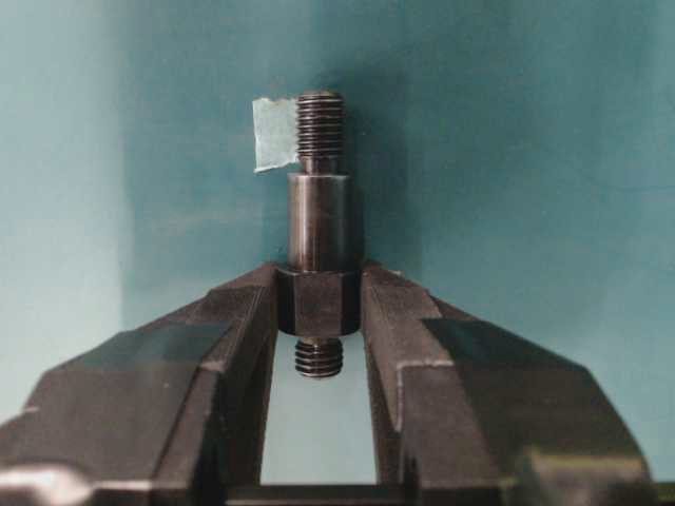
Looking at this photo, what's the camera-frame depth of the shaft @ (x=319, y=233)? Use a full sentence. The depth at the shaft @ (x=319, y=233) is 0.163 metres.
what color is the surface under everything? teal or blue-green
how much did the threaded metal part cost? can't tell from the photo
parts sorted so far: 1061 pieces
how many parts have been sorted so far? so far 1061 pieces have been sorted.
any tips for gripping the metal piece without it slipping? grip the flat hex faces squarely
